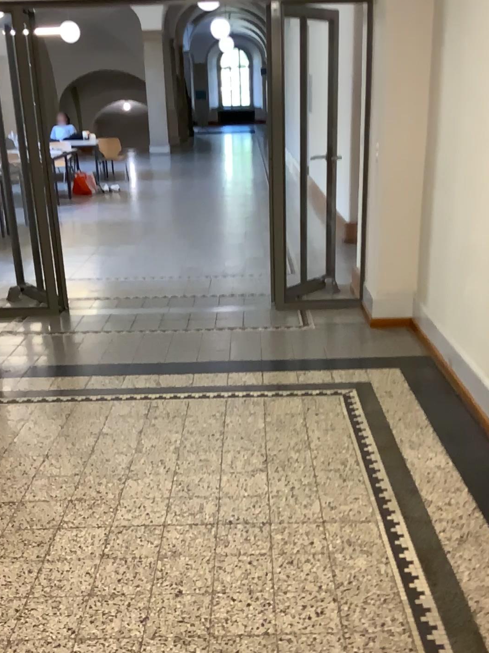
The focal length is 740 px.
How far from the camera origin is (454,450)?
3.28 m

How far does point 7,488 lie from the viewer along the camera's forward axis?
121 inches

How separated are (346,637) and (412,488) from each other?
94 cm

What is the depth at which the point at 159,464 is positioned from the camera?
3.26 meters

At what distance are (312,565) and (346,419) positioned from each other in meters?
1.23

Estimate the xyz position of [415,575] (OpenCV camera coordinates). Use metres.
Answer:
(0.57, 0.83, 2.43)

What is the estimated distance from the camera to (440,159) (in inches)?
178

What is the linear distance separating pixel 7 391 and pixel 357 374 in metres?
1.98

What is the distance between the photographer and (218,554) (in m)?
2.60

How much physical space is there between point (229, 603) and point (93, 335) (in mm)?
2899

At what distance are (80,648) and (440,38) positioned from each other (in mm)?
3925

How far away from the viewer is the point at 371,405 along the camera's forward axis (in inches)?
151

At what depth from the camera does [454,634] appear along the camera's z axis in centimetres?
216

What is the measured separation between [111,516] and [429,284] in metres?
2.75

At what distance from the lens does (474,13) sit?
146 inches

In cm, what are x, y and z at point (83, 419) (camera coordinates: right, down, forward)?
(-82, 47, 374)

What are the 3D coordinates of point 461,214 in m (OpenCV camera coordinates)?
(1.17, -0.60, 3.97)

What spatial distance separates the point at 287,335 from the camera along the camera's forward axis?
16.1 ft
